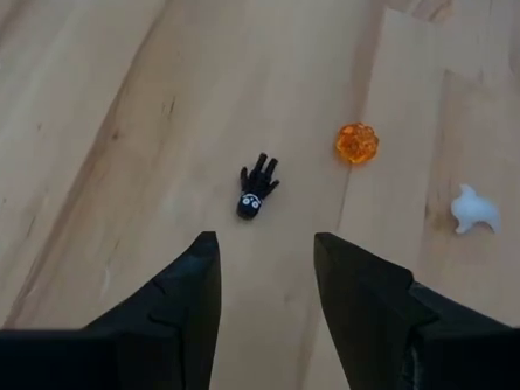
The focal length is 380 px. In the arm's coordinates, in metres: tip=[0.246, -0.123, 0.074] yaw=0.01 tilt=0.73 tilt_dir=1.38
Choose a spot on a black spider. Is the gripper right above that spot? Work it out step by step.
Black spider: at (256, 183)
Spot straight below the gripper: (231, 282)
Offset right in the picture ≈ 0.011 m
Offset up in the picture ≈ 0.050 m
Picture right, in the arm's axes = (cos(yaw), sin(yaw)) = (cos(0.01), sin(0.01)) = (1.000, 0.010)
Picture up, in the arm's axes = (-sin(yaw), cos(yaw)) = (-0.010, 1.000)
Move = offset right × picture right + offset up × picture up = 0.011 × (1.000, 0.010) + 0.050 × (-0.010, 1.000) = (0.010, 0.050) m
New position = tip + move = (0.246, -0.123) + (0.010, 0.050) = (0.256, -0.073) m
Distance to move = √(0.010² + 0.050²) = 0.051 m
Lined up (within 0.02 m)? 0.051 ≥ 0.02, so no
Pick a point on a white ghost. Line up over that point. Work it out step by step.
White ghost: at (472, 208)
Spot straight below the gripper: (231, 282)
Offset right in the picture ≈ 0.134 m
Offset up in the picture ≈ 0.041 m
Picture right, in the arm's axes = (cos(yaw), sin(yaw)) = (cos(0.01), sin(0.01)) = (1.000, 0.010)
Picture up, in the arm's axes = (-sin(yaw), cos(yaw)) = (-0.010, 1.000)
Move = offset right × picture right + offset up × picture up = 0.134 × (1.000, 0.010) + 0.041 × (-0.010, 1.000) = (0.134, 0.042) m
New position = tip + move = (0.246, -0.123) + (0.134, 0.042) = (0.380, -0.081) m
Distance to move = √(0.134² + 0.042²) = 0.140 m
Lined up already (within 0.02 m)? 0.140 ≥ 0.02, so no
